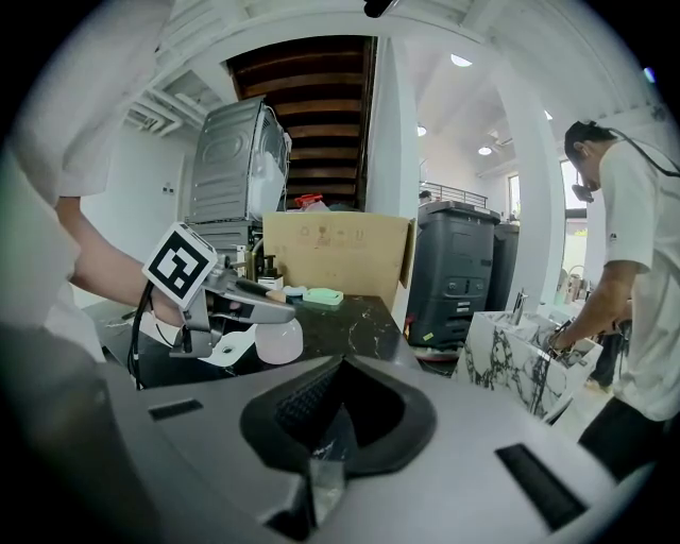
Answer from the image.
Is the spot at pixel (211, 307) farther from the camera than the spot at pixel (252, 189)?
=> No
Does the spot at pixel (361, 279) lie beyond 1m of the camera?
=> No
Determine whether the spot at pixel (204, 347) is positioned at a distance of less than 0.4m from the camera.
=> Yes
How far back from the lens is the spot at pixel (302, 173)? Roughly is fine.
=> About 1.89m
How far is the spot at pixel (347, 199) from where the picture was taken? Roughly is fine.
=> About 2.30m
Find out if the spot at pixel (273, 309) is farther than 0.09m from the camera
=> Yes
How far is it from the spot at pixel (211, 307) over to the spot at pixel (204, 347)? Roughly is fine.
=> About 0.06m
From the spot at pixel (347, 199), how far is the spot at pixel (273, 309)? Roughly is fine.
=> About 2.43m
